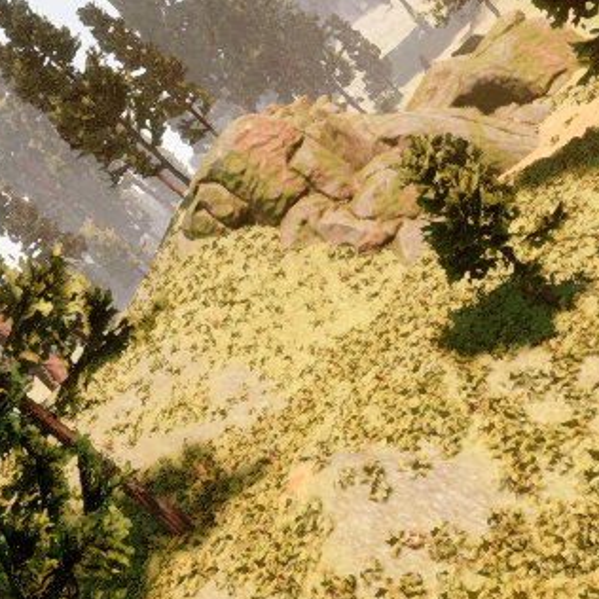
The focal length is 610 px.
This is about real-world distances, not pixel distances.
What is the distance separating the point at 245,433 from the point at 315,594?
11340mm

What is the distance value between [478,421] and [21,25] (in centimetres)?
3497

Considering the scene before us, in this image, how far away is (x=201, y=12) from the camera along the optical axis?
82291mm

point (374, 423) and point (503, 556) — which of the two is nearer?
point (503, 556)

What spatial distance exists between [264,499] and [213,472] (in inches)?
183

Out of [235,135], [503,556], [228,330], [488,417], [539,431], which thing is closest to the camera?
[503,556]

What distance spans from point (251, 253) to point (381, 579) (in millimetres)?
20513

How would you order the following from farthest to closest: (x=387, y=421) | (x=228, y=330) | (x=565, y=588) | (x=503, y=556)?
1. (x=228, y=330)
2. (x=387, y=421)
3. (x=503, y=556)
4. (x=565, y=588)

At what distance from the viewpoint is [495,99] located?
122 feet

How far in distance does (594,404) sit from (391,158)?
19286 millimetres

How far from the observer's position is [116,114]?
1539 inches

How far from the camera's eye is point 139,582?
17.0 meters

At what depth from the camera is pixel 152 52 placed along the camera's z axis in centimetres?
5214

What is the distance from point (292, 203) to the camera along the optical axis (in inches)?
1224

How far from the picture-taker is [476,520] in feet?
44.2

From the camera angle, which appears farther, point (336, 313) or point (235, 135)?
point (235, 135)

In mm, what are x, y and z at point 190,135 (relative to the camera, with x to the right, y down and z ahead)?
(-9360, -13475, 53822)

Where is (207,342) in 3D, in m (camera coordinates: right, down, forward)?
(-4.45, 2.16, 28.93)

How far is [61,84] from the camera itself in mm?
38518

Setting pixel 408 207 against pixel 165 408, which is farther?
pixel 408 207

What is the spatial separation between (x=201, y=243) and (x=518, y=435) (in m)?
21.6

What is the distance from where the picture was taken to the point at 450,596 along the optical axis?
38.4 ft

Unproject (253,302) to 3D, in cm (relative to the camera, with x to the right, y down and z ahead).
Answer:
(-228, 28, 2939)
